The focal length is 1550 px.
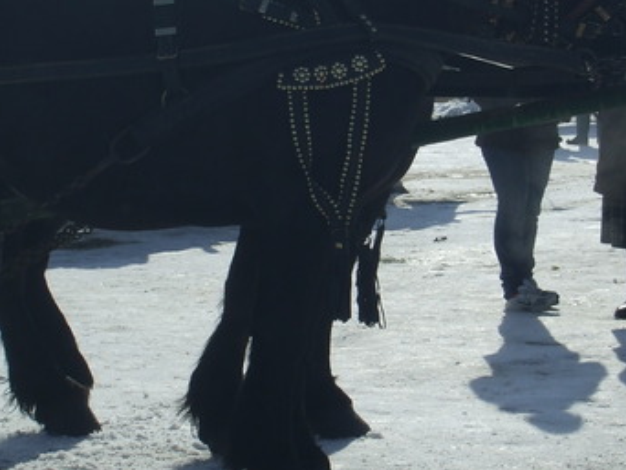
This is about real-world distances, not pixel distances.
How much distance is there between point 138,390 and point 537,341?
7.16ft

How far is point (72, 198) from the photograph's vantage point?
472 centimetres

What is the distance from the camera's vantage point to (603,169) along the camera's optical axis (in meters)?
8.33

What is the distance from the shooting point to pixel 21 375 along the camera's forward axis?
5675 mm

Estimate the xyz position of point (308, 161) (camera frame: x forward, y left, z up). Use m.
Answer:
(4.46, 0.01, 0.21)

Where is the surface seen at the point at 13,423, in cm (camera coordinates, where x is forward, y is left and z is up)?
(593, 114, -72)

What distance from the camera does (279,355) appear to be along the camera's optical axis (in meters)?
4.63

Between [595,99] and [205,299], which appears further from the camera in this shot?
[205,299]

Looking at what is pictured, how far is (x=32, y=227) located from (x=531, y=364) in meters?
2.53

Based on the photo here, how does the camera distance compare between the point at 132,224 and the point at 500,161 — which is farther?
the point at 500,161

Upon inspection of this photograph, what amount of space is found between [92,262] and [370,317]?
4.93m

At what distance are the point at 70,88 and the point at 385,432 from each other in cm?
190

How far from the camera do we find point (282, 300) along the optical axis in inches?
180

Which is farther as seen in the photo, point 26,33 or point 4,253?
point 4,253

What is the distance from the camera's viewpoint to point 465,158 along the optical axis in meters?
18.9

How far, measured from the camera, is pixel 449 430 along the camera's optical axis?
225 inches

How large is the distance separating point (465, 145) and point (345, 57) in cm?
1676

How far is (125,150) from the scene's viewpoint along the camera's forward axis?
4.52 meters

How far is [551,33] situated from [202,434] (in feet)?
5.89

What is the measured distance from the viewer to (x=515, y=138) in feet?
27.9

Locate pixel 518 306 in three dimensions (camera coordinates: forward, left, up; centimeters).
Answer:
(847, -112, -39)

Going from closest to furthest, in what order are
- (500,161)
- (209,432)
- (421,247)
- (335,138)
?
(335,138)
(209,432)
(500,161)
(421,247)

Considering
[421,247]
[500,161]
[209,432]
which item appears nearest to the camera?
[209,432]
